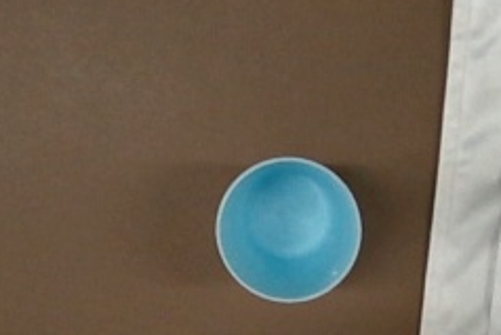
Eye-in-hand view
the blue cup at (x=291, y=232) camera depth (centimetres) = 51
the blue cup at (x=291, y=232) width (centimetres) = 9
